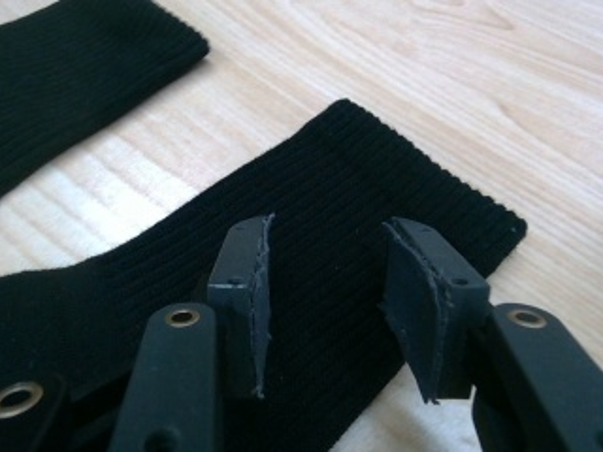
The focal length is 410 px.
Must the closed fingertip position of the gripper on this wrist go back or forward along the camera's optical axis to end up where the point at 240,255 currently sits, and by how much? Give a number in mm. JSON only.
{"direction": "back", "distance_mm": 34}

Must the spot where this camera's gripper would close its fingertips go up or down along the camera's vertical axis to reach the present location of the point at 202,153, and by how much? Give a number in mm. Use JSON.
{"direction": "up", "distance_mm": 31}

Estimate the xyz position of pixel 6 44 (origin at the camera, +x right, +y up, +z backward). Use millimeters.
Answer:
(-114, 70, -155)

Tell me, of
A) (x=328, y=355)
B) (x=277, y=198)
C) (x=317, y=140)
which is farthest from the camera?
(x=317, y=140)

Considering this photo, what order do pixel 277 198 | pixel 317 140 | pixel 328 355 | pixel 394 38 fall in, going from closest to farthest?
pixel 328 355 < pixel 277 198 < pixel 317 140 < pixel 394 38

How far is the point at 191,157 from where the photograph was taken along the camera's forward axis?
0.135 meters

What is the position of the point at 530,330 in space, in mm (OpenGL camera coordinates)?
(35, -16, -63)

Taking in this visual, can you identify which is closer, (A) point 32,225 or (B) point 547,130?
(A) point 32,225

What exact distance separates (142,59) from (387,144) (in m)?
0.097

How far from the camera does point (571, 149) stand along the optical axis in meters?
0.144

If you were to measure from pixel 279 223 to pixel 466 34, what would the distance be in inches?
5.25

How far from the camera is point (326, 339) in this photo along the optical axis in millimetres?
87

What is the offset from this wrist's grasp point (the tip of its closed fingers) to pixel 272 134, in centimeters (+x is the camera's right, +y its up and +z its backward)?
(-1.7, 3.8, -2.9)

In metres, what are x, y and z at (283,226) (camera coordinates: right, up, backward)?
(-0.004, 0.000, -0.102)

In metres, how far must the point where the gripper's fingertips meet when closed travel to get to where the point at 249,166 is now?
0.040

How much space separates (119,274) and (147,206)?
36 mm

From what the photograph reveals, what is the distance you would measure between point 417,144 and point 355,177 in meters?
0.040

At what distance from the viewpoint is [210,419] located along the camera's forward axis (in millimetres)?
47

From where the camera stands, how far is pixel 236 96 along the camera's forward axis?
5.94 inches

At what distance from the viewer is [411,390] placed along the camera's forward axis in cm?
9.1

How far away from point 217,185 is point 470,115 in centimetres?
9.6

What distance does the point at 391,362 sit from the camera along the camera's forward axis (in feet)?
0.285

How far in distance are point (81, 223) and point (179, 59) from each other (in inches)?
2.81

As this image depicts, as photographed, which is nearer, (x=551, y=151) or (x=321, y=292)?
(x=321, y=292)

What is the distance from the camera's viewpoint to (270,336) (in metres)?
0.087

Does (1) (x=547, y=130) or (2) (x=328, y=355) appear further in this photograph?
(1) (x=547, y=130)

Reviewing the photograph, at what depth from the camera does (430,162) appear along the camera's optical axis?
125mm
